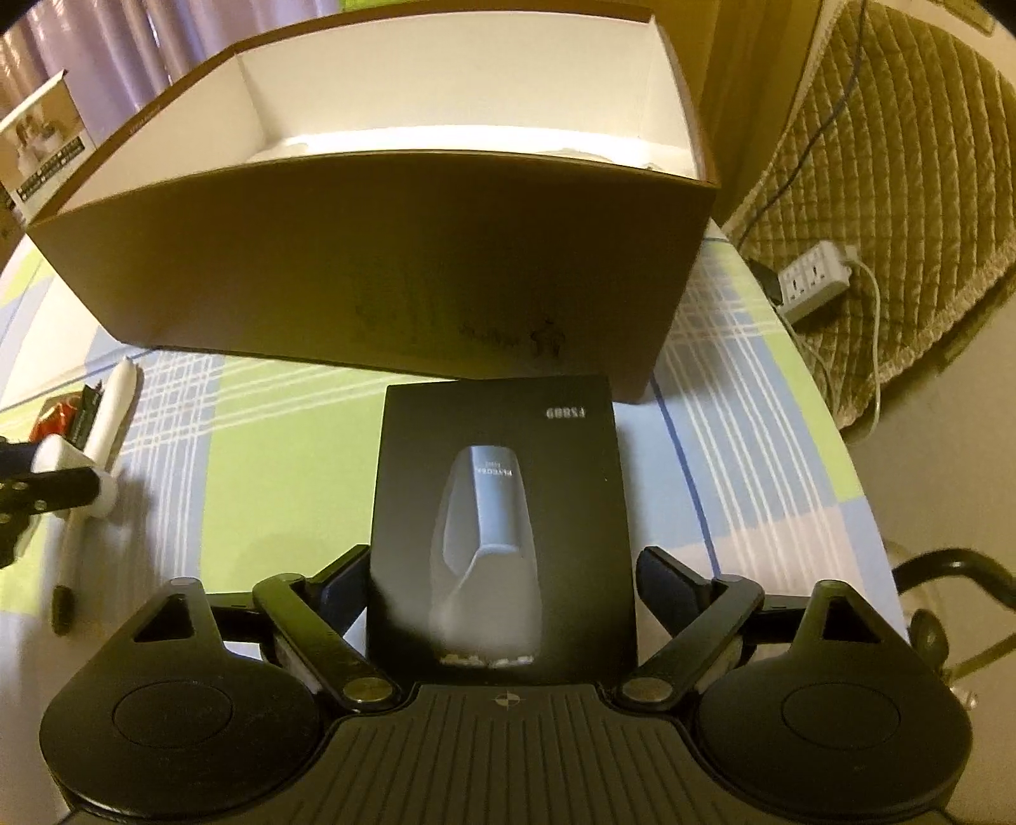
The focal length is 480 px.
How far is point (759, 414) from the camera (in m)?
0.21
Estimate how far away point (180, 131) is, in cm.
23.6
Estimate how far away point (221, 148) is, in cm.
28.8
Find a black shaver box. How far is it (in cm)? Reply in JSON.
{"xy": [502, 551], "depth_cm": 11.6}
